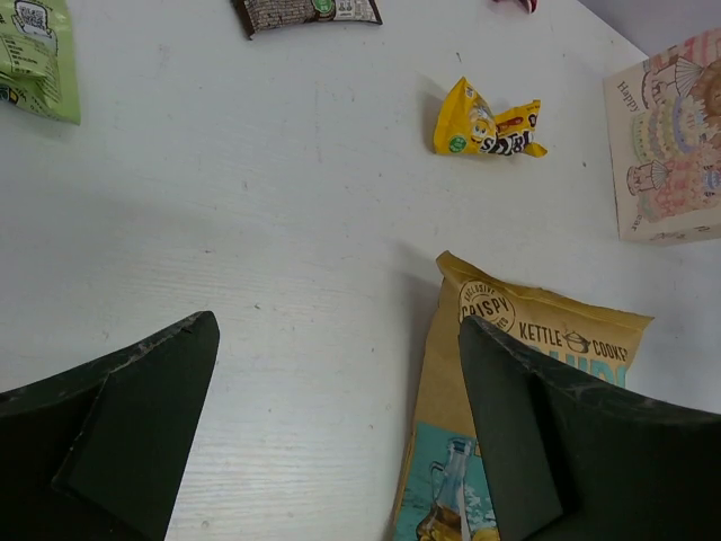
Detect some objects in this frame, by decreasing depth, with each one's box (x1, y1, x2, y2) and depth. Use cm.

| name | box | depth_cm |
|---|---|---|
| pink cupcake box | [604, 29, 721, 243] | 48.8 |
| yellow snack packet | [434, 78, 548, 158] | 37.5 |
| brown chip bag | [393, 251, 652, 541] | 30.0 |
| green snack pouch | [0, 0, 80, 124] | 22.7 |

